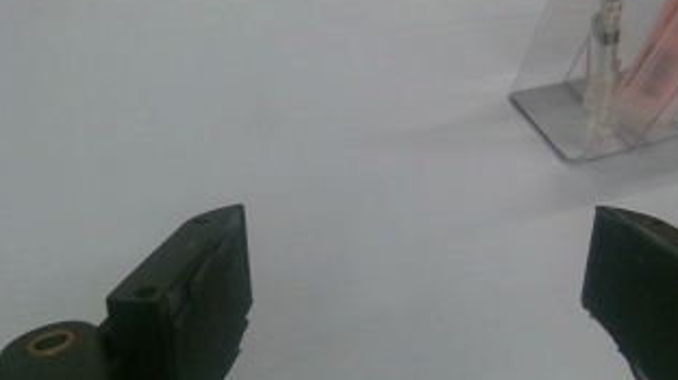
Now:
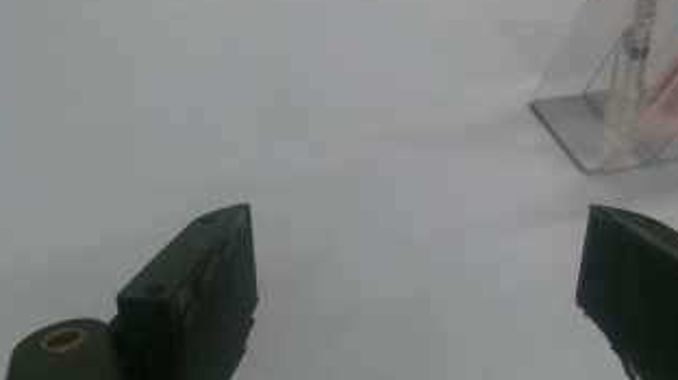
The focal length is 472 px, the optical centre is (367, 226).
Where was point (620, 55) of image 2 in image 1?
[592, 41]
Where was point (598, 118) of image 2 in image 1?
[579, 105]
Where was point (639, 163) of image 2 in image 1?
[624, 148]
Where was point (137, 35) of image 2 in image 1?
[113, 60]
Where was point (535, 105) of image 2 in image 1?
[515, 97]
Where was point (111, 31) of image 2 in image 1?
[87, 58]
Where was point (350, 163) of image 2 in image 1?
[327, 171]
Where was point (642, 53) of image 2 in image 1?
[613, 37]
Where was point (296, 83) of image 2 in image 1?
[271, 95]
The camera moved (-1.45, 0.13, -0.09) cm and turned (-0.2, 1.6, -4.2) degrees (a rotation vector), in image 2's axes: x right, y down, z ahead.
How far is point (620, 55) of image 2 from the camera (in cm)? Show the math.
Match in image 1: (592, 41)
Lens distortion: small
Corrected for the turn = (592, 41) rotated by (0.2, -1.6, 4.2) degrees = (589, 58)
Disparity in x = 589 − 620 = -31 px
Pixels from centre = 589 − 367 = 222 px
Depth = (focal length × move right − pixels from centre × move ahead) / disparity = (472 × (-1.45) − 222 × (-0.09)) / (-31) = (-684.4 − (-19.98)) / (-31) = -664.42 / (-31) = 21.4 cm
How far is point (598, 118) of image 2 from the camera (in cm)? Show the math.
Match in image 1: (579, 105)
Lens distortion: small
Corrected for the turn = (579, 105) rotated by (0.2, -1.6, 4.2) degrees = (572, 120)
Disparity in x = 572 − 598 = -26 px
Pixels from centre = 572 − 367 = 205 px
Depth = (focal length × move right − pixels from centre × move ahead) / disparity = (472 × (-1.45) − 205 × (-0.09)) / (-26) = (-684.4 − (-18.45)) / (-26) = -665.95 / (-26) = 25.6 cm
